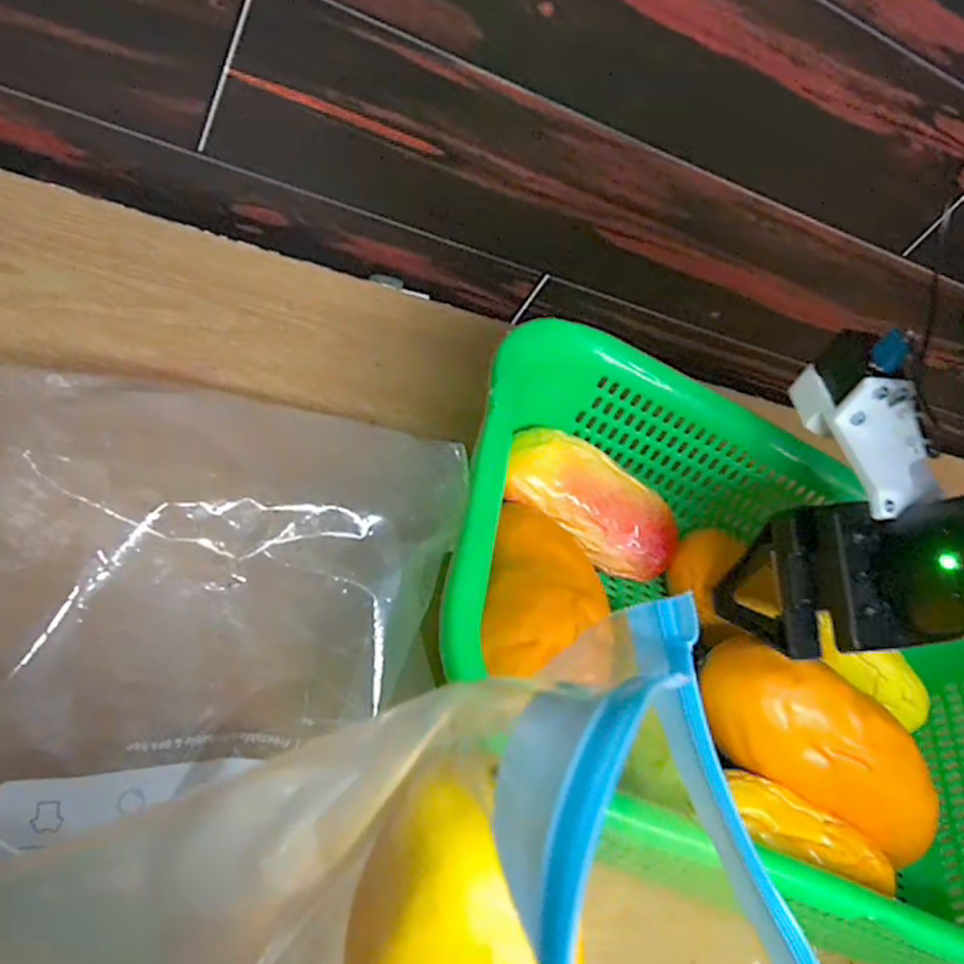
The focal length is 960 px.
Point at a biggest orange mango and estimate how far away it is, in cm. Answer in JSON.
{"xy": [800, 727], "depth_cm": 46.0}
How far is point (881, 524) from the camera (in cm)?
44.2
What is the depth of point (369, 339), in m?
0.576
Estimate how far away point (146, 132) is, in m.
0.500
